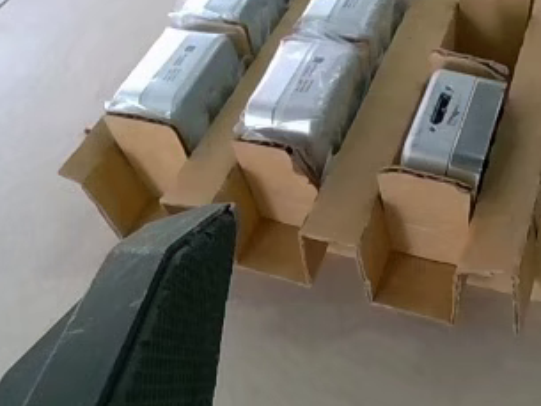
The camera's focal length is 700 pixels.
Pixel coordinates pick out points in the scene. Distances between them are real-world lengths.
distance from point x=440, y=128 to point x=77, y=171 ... 11.1cm
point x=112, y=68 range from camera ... 31.0cm
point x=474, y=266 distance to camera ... 17.4cm
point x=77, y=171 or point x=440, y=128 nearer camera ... point x=440, y=128
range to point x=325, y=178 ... 20.2cm
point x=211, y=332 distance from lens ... 9.2cm
